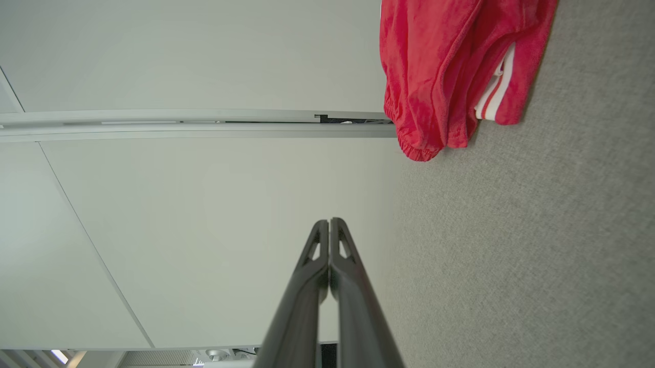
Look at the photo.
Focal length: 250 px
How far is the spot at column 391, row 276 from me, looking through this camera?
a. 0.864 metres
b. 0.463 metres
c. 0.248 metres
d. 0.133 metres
b.
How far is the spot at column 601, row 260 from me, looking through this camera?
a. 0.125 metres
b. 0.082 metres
a.
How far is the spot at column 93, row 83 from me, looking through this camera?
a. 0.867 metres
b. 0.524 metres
b.
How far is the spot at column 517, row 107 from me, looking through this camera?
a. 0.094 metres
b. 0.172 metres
b.
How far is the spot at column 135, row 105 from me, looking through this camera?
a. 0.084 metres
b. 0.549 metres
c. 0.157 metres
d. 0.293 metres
b.
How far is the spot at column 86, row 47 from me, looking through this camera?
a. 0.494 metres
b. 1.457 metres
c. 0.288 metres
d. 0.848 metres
a.
